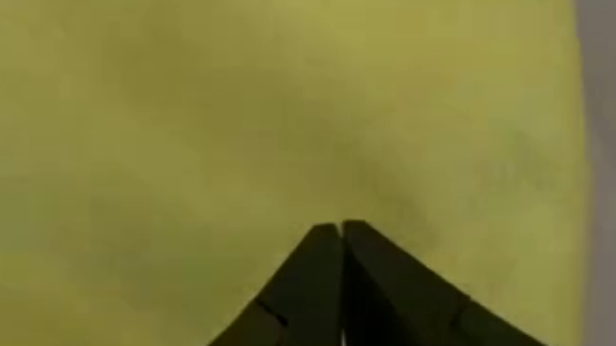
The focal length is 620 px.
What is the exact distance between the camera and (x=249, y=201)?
129 millimetres

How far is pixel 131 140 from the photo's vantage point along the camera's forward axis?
0.127 m

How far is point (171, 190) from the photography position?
0.127 m

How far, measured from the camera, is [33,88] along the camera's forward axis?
0.410 ft

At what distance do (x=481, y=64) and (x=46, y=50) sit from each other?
9.2cm

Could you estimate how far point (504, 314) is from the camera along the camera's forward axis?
13.3cm

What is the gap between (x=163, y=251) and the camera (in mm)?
127

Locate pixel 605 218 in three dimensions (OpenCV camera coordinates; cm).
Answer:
(6.3, 1.0, 13.6)

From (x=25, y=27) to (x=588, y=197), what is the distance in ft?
0.409

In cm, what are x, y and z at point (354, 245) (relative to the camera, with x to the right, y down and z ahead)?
(0.7, 1.1, 9.5)

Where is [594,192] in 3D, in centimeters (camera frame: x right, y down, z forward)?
(6.1, 0.4, 13.6)

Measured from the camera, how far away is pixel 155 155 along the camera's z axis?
0.417 ft

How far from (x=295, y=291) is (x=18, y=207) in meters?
0.074

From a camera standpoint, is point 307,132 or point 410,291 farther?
point 307,132

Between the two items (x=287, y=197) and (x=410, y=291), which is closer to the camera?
(x=410, y=291)

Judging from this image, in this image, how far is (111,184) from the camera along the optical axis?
0.414ft

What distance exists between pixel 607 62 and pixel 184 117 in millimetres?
92

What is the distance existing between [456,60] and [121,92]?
0.071 metres

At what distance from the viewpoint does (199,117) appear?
128mm
